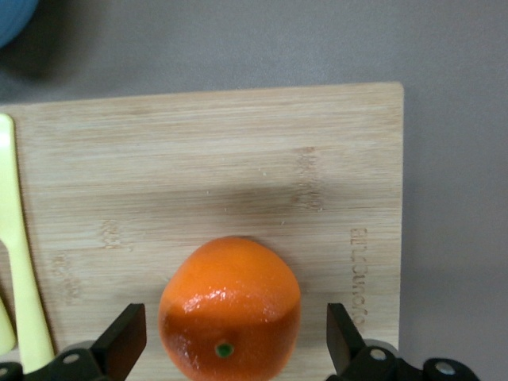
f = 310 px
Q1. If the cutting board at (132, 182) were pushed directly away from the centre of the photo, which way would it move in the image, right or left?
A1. left

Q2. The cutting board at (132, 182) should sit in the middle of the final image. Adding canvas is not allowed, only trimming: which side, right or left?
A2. right

